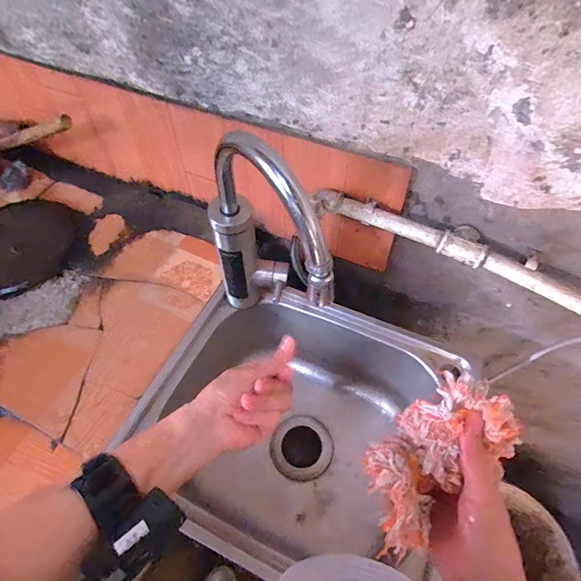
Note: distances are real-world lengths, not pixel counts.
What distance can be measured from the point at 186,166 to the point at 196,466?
0.49m

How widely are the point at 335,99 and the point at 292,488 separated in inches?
22.49

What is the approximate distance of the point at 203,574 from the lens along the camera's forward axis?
408 millimetres

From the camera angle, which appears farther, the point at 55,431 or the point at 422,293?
the point at 422,293

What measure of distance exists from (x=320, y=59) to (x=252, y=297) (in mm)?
342

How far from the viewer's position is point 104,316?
2.009 ft

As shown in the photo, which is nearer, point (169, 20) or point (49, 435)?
point (169, 20)

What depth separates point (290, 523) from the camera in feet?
2.01

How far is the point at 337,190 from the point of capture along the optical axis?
22.01 inches

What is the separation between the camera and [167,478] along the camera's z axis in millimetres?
330

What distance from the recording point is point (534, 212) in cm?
46.9

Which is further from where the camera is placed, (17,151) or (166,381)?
(17,151)

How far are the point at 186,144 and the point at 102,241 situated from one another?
0.21m

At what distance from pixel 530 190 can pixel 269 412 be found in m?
0.38

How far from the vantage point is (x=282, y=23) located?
418 mm

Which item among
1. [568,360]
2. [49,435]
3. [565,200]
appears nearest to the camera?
[565,200]

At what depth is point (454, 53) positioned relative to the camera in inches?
14.80

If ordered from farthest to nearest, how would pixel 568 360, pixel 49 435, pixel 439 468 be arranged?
1. pixel 568 360
2. pixel 49 435
3. pixel 439 468

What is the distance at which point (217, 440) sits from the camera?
0.36 m

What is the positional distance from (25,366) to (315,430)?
1.501 feet

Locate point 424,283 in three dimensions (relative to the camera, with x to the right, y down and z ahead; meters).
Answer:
(0.216, -0.011, 0.643)

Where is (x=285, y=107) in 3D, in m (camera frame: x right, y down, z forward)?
(-0.006, -0.230, 0.501)

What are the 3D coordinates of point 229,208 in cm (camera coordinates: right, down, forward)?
(-7.2, -9.6, 46.6)
